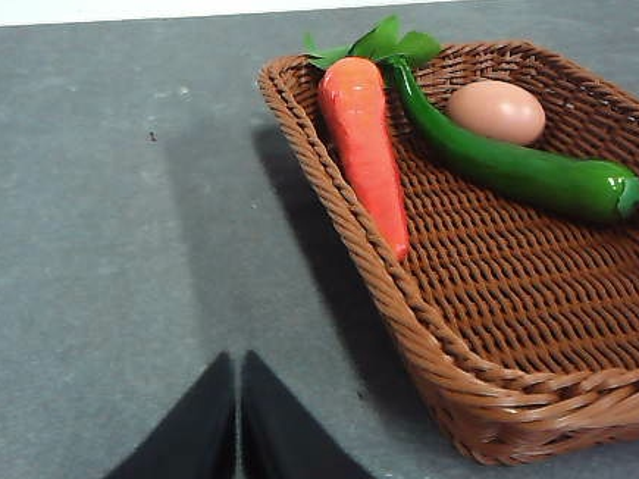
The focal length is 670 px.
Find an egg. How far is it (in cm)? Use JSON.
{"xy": [495, 112], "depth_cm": 40.4}
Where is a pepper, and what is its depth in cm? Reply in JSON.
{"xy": [514, 166], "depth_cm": 36.4}
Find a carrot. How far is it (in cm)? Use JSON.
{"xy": [366, 144], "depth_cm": 35.9}
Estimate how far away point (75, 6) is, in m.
0.70
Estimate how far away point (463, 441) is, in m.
0.23
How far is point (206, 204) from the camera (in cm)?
40.1
